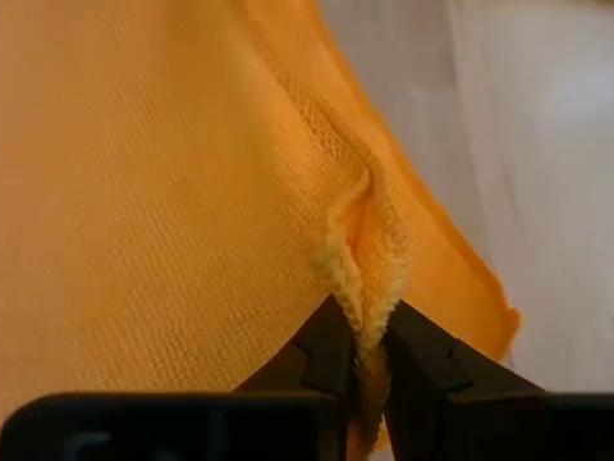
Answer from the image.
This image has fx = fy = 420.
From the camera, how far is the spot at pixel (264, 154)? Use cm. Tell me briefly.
Estimated at 14.9 cm.
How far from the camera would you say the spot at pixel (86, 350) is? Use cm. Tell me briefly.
12.7 cm or so.
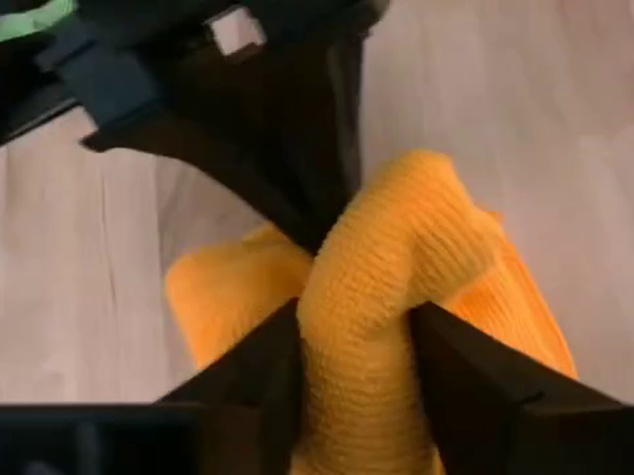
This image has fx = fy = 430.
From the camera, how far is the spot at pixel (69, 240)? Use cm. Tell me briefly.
Estimated at 20.0 cm.
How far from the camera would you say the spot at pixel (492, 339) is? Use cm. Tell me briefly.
7.9 cm or so.
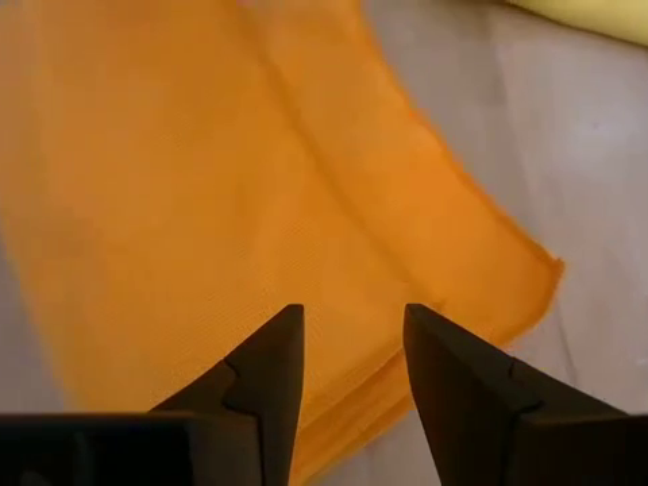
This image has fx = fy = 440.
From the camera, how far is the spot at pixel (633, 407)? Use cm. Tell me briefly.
Estimated at 18.6 cm.
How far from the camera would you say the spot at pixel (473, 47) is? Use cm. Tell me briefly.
24.7 cm or so.
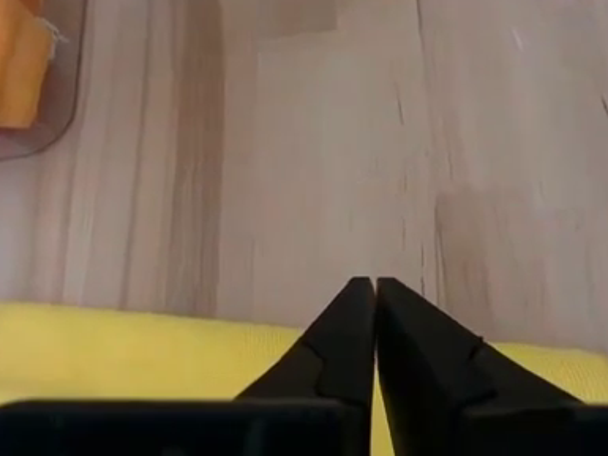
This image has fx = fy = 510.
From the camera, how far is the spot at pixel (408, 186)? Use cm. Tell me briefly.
Estimated at 25.1 cm.
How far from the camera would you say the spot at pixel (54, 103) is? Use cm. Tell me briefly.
31.0 cm or so.
